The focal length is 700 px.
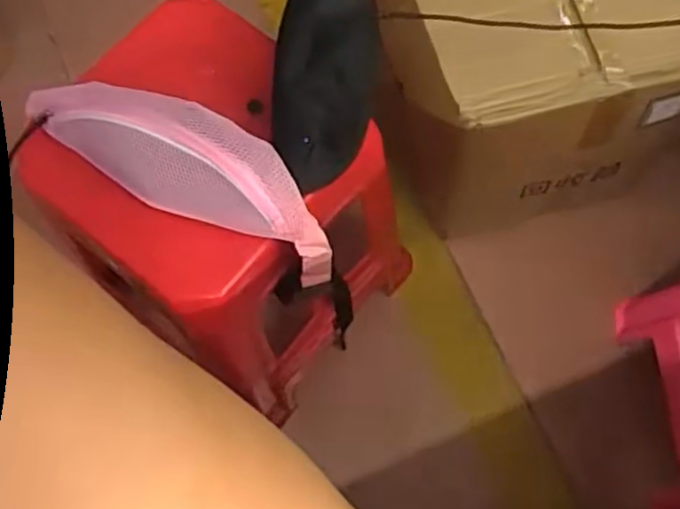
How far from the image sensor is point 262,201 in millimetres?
646

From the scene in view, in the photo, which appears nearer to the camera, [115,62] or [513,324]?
[115,62]

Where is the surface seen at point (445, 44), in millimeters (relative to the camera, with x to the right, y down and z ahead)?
(125, -249, 825)

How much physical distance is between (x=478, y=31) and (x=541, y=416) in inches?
24.58

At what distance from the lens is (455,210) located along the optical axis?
1.197m

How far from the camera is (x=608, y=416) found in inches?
42.56

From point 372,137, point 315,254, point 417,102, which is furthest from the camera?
point 417,102

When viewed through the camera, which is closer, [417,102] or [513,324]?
[417,102]

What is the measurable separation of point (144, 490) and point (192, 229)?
0.508 meters

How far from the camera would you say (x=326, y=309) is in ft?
3.186

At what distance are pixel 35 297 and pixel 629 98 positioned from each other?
82.2cm

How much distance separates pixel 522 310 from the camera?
1.222 meters

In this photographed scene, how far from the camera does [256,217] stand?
2.161 ft

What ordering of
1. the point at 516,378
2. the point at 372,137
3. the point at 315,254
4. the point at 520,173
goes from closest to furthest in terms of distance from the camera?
the point at 315,254 < the point at 372,137 < the point at 520,173 < the point at 516,378

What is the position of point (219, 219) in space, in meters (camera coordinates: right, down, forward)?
(-0.117, -0.034, 0.675)

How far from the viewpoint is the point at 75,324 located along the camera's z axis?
0.202m

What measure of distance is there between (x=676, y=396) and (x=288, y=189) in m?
0.651

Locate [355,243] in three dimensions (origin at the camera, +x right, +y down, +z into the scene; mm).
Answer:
(21, -15, 939)

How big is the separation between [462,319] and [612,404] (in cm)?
29.5

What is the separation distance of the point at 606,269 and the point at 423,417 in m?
0.422

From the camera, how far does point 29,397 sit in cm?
19.7

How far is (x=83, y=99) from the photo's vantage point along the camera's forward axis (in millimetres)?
660

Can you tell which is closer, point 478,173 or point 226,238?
point 226,238
